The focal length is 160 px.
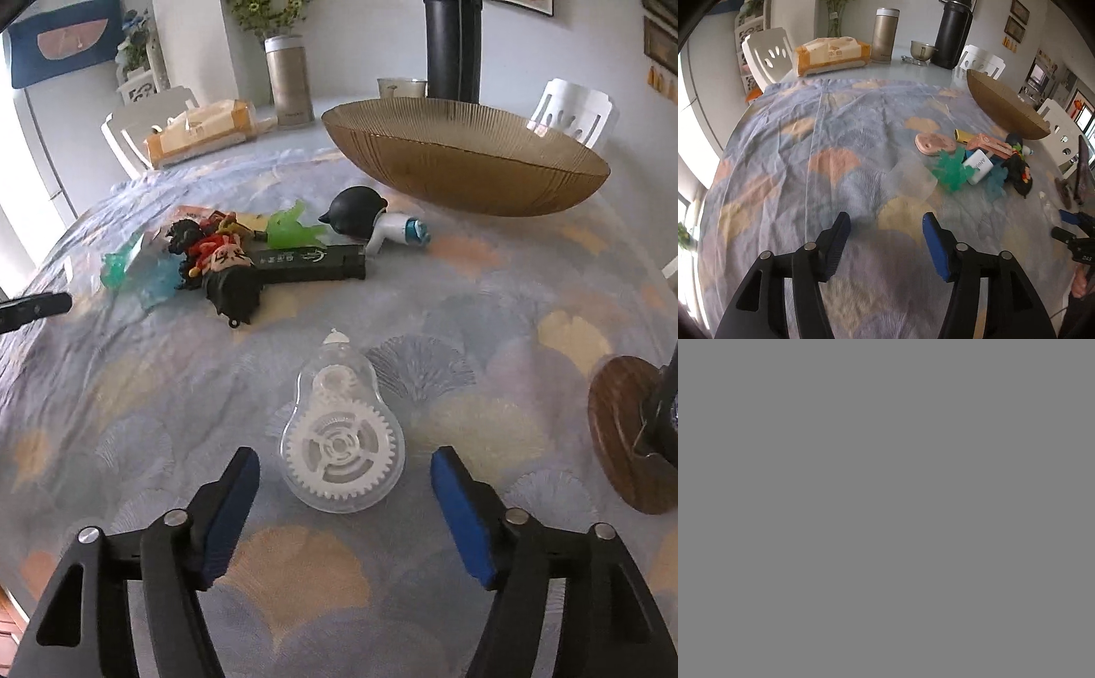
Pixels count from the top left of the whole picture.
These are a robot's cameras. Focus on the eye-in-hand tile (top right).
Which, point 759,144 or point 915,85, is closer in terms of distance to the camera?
point 759,144

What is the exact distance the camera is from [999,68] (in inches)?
21.00

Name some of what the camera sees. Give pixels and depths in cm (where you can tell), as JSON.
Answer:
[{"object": "white charger", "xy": [977, 165], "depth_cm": 15.3}, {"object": "metal cup", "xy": [921, 49], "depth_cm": 48.5}, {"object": "tissue pack", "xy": [832, 56], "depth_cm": 29.6}, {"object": "gold flask", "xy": [885, 35]}, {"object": "black thermos", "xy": [954, 34]}, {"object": "pink box", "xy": [989, 144], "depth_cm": 16.4}]

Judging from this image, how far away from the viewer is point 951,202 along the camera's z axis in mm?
153

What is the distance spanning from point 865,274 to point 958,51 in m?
0.739

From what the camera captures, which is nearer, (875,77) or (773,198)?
(773,198)

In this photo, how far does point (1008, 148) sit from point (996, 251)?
0.424 ft

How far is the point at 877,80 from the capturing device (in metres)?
0.306

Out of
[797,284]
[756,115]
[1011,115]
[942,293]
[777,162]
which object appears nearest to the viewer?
[797,284]

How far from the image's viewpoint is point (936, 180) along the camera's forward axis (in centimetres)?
16.6

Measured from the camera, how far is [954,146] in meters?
0.194

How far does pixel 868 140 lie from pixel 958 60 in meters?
0.625

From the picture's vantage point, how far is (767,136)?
0.169 meters

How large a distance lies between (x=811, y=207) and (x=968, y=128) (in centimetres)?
26.9

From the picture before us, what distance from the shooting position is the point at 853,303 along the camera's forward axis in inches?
3.38

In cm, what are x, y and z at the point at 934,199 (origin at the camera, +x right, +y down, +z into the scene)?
(4.9, 2.5, 15.2)

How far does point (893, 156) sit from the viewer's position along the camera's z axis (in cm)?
17.8

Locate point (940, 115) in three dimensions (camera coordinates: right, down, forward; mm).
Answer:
(98, -102, 255)
